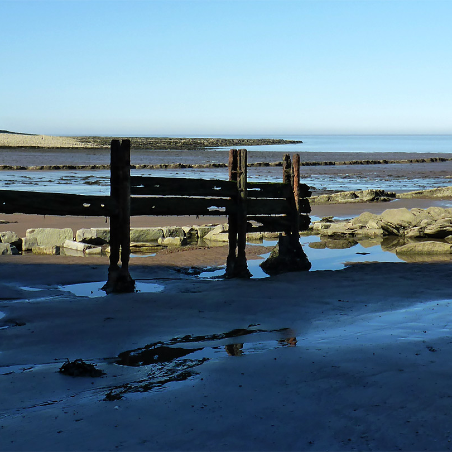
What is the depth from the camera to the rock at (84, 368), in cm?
543.4
